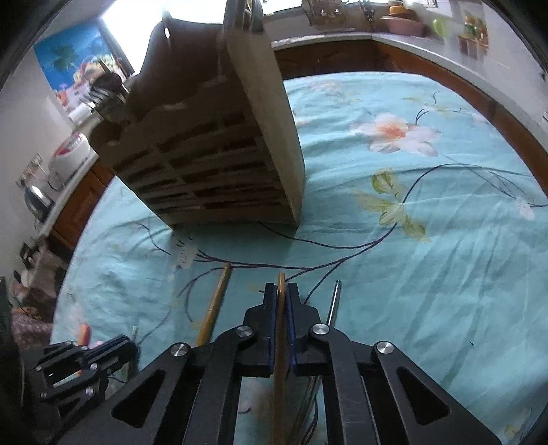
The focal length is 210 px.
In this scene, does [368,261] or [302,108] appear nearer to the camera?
[368,261]

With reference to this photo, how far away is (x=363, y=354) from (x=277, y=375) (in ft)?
0.175

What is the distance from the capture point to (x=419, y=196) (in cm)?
12.8

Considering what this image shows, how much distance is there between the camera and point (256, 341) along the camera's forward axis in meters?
0.073

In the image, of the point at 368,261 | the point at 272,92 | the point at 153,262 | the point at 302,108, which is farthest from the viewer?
the point at 302,108

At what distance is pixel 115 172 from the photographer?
4.90 inches

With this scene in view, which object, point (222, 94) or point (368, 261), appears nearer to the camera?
point (222, 94)

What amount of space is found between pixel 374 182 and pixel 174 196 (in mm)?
152

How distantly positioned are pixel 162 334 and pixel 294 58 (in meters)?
1.143

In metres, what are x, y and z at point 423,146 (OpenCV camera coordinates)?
(0.139, -0.083, 0.153)

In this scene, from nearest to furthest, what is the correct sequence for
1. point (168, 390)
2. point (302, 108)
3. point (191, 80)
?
point (168, 390) → point (191, 80) → point (302, 108)

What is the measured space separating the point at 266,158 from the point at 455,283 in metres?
0.131

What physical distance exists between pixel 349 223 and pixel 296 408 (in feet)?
0.387

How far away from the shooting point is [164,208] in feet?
0.521

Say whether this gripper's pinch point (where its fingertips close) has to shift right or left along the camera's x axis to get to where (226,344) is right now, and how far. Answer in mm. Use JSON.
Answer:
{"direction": "left", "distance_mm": 20}

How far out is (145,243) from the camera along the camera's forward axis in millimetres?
187

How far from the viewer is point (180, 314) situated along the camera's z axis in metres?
0.132

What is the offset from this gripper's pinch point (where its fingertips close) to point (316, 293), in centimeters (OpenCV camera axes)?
(2.1, -0.2, -1.3)

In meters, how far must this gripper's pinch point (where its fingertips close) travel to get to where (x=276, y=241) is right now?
0.034

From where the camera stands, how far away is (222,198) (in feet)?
0.443

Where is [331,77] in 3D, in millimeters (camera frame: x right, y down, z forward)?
(101, -293, 304)

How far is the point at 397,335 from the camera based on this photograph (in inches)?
3.46

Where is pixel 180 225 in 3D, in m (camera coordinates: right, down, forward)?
(-0.091, -0.008, 0.182)

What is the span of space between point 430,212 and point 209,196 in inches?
6.05

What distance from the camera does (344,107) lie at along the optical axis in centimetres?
22.7

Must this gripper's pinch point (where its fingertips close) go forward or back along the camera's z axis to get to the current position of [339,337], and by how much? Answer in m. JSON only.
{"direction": "back", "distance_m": 0.060}

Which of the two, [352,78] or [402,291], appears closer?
[402,291]
